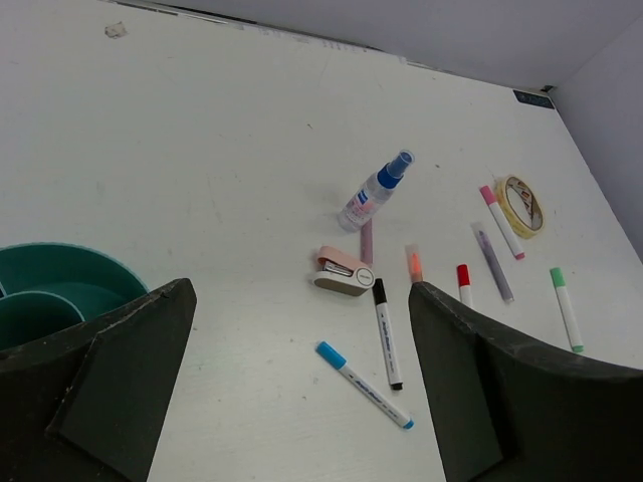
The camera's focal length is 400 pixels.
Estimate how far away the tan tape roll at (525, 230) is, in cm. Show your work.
Actual size ≈ 10.1 cm
Edge pixels: (505, 177), (534, 235)
Size in the image = √((534 − 505)² + (235 − 177)²) = 65 px
Depth = focal length × actual size ÷ size in the image = 400 × 10.1 ÷ 65 = 62.2 cm
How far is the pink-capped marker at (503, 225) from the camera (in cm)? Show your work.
Actual size ≈ 12.2 cm
Edge pixels: (483, 186), (521, 258)
Size in the image = √((521 − 483)² + (258 − 186)²) = 81 px
Depth = focal length × actual size ÷ size in the image = 400 × 12.2 ÷ 81 = 60.2 cm
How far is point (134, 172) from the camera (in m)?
0.411
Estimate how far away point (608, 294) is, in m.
0.608
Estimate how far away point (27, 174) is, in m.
0.371
